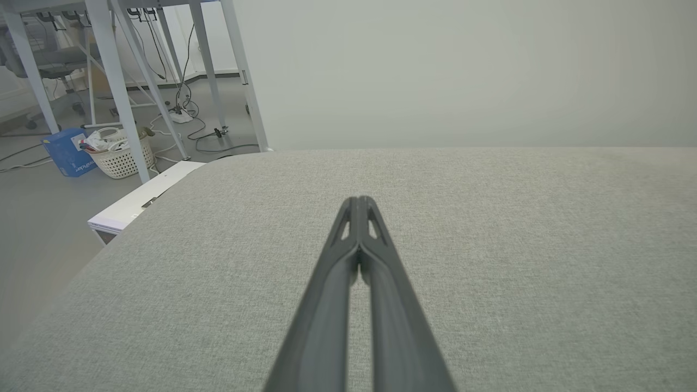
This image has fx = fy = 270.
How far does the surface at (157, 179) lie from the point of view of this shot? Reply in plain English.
832 millimetres, roughly.

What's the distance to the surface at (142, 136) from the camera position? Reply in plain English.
The surface at (142, 136) sits about 1213 millimetres away.

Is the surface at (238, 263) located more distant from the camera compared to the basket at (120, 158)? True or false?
False.

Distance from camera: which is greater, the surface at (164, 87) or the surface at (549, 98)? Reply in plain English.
It would be the surface at (164, 87).

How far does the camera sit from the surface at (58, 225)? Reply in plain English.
I'd say 988 millimetres.

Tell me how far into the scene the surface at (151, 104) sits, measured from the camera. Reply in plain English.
Estimated at 2182 millimetres.

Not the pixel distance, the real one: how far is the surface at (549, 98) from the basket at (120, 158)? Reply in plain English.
The distance is about 1606 millimetres.

